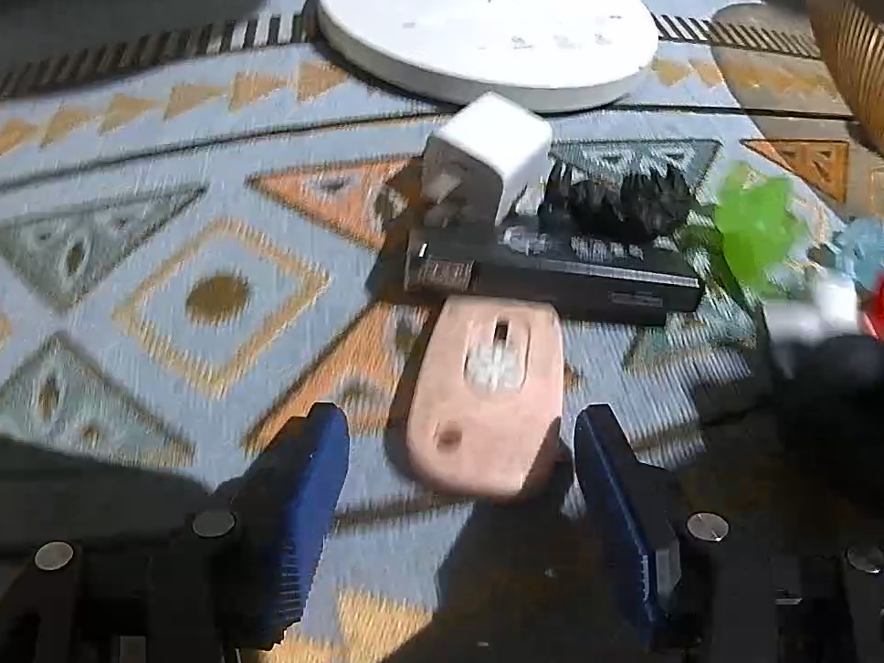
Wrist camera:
[request] Edge to edge, how wide is the pink case?
[reply] Looks like 3.3 centimeters.
[request] How far from the bright green toy seen at x=753, y=217 is the pink case seen at x=479, y=436?
[reply] About 11.3 centimeters.
